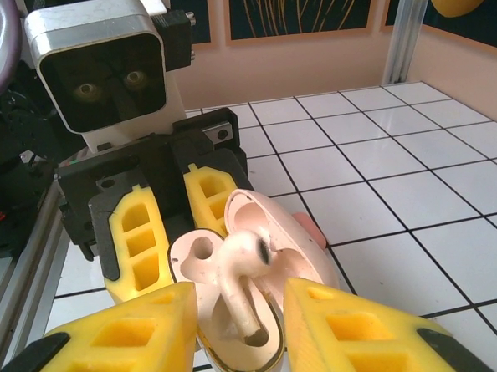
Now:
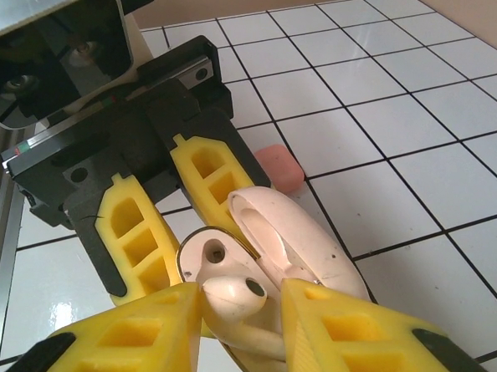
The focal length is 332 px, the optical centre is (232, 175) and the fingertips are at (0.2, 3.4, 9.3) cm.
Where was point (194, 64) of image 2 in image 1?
[217, 126]
